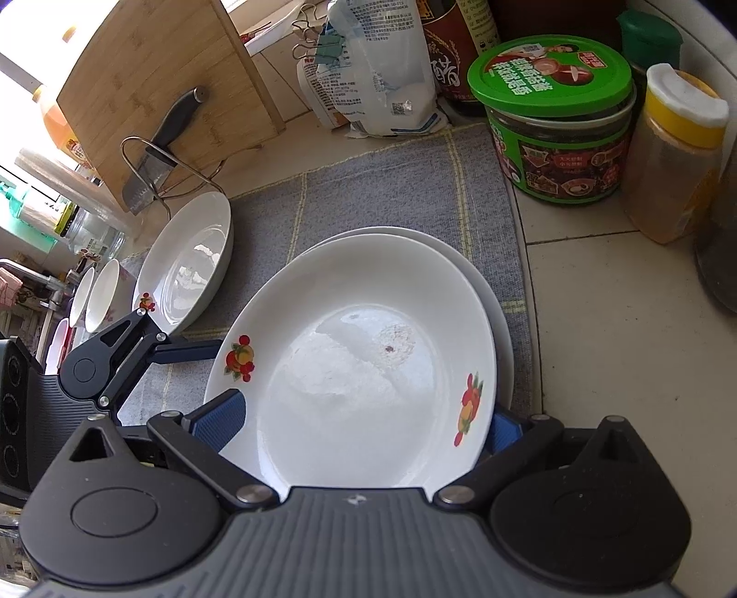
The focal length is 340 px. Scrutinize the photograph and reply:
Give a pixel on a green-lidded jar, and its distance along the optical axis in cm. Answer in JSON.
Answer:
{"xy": [558, 124], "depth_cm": 12.9}

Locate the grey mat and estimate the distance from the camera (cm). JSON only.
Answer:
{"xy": [378, 184], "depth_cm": 26.8}

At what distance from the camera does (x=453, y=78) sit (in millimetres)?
214

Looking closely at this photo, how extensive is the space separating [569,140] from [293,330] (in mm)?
193

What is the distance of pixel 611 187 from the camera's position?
162 mm

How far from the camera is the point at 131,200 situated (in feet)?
1.374

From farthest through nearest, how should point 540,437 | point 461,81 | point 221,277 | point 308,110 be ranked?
point 308,110 > point 221,277 > point 461,81 > point 540,437

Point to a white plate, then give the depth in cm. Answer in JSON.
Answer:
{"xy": [369, 368], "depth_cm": 17.8}

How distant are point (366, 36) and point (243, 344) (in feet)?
0.782

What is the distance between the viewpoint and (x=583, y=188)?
0.162 metres

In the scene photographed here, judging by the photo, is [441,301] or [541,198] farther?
[541,198]

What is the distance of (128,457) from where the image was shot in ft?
0.207

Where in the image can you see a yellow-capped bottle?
[677, 161]

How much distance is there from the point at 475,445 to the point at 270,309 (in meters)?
0.144

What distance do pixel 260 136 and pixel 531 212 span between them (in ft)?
0.823

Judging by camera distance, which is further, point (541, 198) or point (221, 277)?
point (221, 277)

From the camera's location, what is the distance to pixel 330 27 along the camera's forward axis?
0.192 meters

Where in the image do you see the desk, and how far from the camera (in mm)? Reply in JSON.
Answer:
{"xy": [613, 331], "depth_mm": 148}

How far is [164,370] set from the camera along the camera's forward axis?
1.066ft

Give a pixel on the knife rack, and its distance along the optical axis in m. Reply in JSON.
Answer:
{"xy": [152, 170], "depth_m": 0.354}

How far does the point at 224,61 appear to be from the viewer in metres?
0.231

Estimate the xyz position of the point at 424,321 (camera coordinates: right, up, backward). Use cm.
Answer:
(3.3, -0.3, -16.4)

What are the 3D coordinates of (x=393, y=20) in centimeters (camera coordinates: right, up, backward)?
(2.5, 20.1, -16.9)
